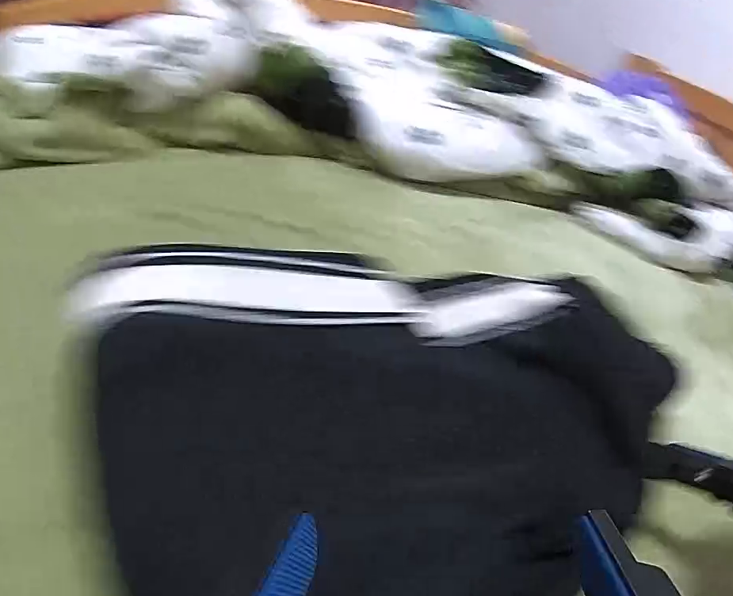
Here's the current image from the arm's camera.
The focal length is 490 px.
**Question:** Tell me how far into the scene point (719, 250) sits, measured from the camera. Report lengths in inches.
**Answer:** About 27.7 in

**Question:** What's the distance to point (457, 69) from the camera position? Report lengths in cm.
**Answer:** About 75.2 cm

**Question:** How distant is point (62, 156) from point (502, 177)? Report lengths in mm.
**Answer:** About 670 mm

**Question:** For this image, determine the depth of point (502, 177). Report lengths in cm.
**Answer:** About 75.0 cm

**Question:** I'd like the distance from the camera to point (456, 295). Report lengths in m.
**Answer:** About 0.390 m

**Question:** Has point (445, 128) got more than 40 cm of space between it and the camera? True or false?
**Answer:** True

